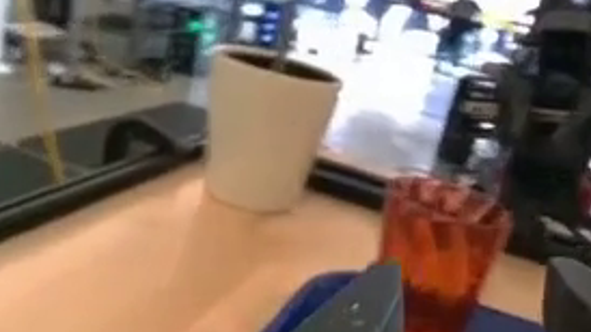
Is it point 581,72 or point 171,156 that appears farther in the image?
point 171,156

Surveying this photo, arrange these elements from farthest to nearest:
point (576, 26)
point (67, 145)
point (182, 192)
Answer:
point (67, 145) > point (182, 192) > point (576, 26)

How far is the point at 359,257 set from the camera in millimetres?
667

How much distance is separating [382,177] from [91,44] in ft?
16.748

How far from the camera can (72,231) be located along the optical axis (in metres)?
0.601

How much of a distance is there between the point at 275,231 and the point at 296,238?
0.023m

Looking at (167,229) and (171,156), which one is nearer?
(167,229)

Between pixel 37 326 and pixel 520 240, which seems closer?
pixel 37 326

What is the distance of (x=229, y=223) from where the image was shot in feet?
2.250

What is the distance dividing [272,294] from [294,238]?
12.3 centimetres

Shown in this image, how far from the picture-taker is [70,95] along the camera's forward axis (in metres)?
4.446

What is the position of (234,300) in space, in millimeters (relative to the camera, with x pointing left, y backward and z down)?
(45, -541, 102)

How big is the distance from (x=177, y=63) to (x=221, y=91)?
5276 millimetres

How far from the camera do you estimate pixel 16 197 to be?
1.933 feet

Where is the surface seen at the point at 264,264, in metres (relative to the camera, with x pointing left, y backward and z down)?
(0.025, -0.616, 0.085)

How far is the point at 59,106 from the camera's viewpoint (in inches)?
165.83

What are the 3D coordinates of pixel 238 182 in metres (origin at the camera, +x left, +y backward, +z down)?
(0.054, -0.718, 0.016)

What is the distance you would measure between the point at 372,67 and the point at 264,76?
209.71 inches

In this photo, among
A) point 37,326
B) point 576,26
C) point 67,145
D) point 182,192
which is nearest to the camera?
point 37,326

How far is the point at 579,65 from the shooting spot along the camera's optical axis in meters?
0.577

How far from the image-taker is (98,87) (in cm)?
481.9

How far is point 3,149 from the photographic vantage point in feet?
10.945

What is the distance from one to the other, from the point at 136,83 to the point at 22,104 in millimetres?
1108
